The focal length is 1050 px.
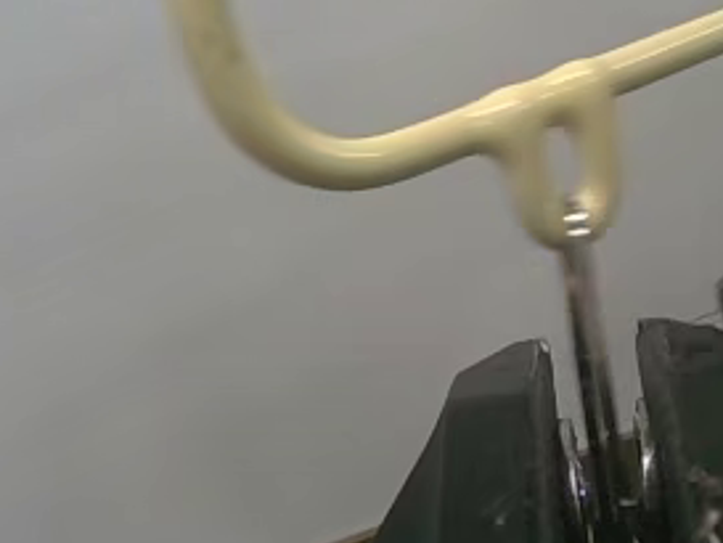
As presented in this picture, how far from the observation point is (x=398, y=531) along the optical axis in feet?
0.25

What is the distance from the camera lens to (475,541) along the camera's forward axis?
70 millimetres

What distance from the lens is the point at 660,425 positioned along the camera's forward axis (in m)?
0.08

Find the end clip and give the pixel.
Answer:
(581, 372)

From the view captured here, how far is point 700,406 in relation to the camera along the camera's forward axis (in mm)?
78

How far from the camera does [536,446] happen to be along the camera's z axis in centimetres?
7.9

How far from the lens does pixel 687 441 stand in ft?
0.24

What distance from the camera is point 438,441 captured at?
3.28 inches
